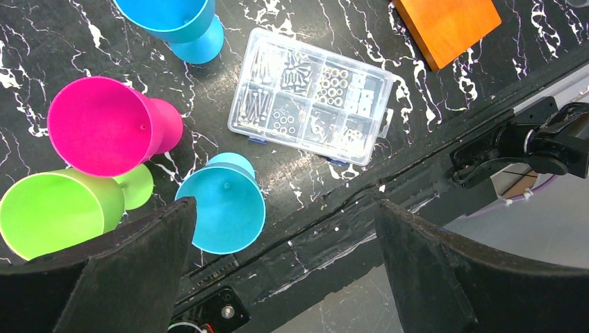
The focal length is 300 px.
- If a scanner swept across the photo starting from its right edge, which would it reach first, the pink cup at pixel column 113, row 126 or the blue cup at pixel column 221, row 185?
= the blue cup
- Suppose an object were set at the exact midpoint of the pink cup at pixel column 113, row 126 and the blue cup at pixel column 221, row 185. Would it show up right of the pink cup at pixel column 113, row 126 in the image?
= yes
